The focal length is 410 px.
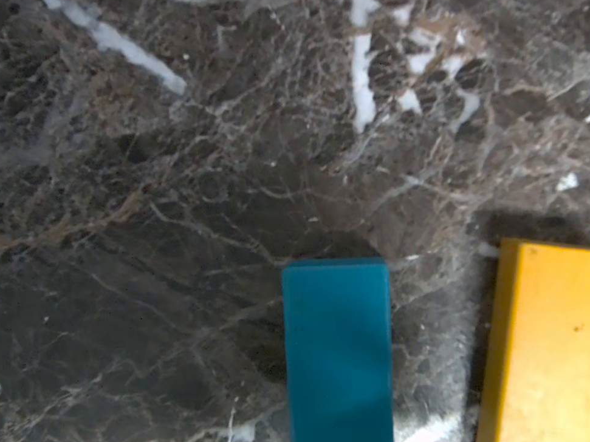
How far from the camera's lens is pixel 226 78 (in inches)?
4.96

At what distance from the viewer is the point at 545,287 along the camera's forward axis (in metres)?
0.10

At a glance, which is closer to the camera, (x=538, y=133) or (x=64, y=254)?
(x=538, y=133)

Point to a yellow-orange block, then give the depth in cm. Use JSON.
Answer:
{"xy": [550, 377], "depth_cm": 10.2}

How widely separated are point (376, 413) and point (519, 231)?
0.07m

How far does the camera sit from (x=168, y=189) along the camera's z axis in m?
0.13

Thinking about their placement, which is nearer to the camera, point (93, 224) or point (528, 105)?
point (528, 105)

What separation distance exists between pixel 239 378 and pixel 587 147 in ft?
0.41

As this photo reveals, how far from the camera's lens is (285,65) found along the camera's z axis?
0.404 ft

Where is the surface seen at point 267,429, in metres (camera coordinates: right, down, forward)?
(-0.008, 0.063, 0.130)

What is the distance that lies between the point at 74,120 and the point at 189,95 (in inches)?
1.42

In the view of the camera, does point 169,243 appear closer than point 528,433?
No

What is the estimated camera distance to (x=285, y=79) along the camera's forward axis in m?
0.12

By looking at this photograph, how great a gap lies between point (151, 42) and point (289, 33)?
4.1 centimetres

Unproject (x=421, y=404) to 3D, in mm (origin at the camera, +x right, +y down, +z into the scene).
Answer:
(40, 54, 123)

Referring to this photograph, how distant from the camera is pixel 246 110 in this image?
126 millimetres

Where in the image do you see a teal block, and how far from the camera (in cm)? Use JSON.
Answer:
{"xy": [341, 389], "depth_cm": 11.2}

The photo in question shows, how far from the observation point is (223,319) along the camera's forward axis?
130 mm

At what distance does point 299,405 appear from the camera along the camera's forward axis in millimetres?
114
